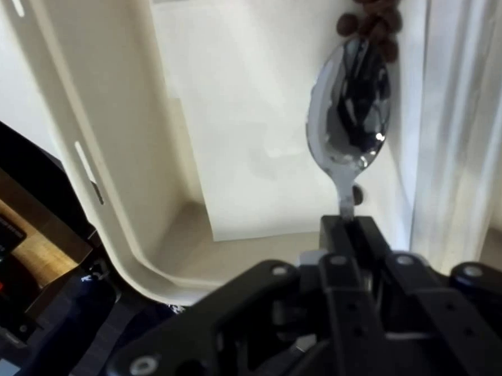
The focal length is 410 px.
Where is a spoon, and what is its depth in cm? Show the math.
Location: (348, 116)
Edges: (307, 122), (386, 134)
Size in pixels = sqrt((386 - 307)**2 + (134 - 122)**2) = 80 px
True size ~ 3.2 cm
Depth = focal length * true size / size in pixels = 410 * 3.2 / 80 = 16.4 cm
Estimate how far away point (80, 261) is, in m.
0.48
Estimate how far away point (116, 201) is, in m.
0.21
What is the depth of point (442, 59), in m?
0.16
